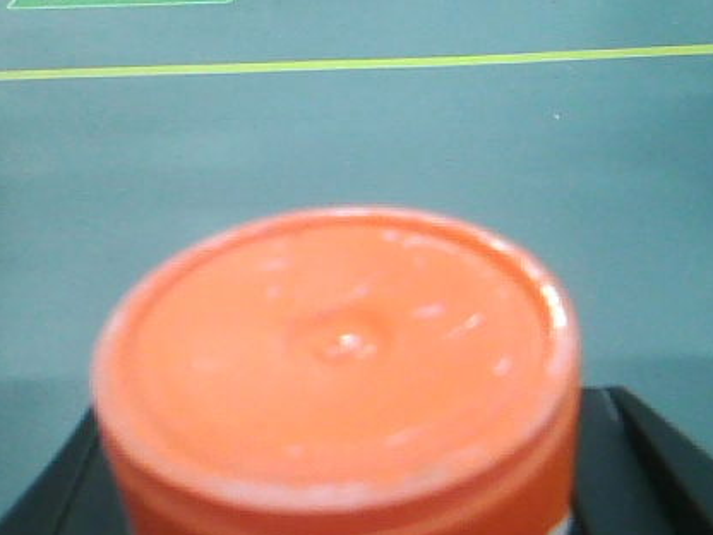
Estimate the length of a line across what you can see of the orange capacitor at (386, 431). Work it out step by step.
Real size ≈ 4.2 cm
Edge pixels: (100, 431), (576, 431)
Size in pixels = 576 - 100 = 476 px
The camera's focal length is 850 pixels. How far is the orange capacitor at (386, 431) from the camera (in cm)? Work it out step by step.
Distance from the camera = focal length · real size / size in pixels = 850 · 4.2 / 476 = 7.5 cm
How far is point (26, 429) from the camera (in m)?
1.36
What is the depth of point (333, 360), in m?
0.08
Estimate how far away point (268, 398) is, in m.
0.07
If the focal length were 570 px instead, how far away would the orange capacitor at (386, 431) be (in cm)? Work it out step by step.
Distance from the camera = focal length · real size / size in pixels = 570 · 4.2 / 476 = 5.0 cm
